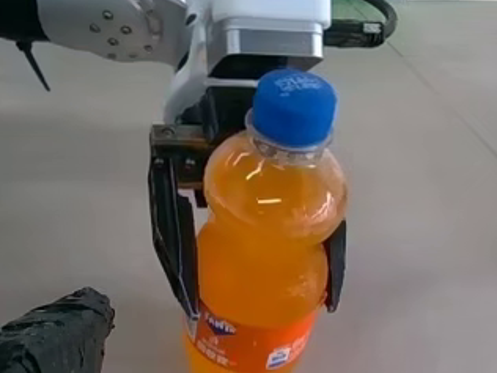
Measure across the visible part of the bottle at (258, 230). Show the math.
Physical size ~ 4.4 cm
Edges: (206, 221), (322, 242)
Size in pixels = sqrt((322 - 206)**2 + (242 - 221)**2) = 118 px
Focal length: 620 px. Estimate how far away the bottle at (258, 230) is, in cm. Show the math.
Distance from the camera = focal length * physical size / size in pixels = 620 * 4.4 / 118 = 23.1 cm
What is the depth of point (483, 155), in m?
0.484
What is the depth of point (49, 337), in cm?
7.9
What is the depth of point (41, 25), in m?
0.318
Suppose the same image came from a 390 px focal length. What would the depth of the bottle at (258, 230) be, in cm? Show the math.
Distance from the camera = focal length * physical size / size in pixels = 390 * 4.4 / 118 = 14.5 cm
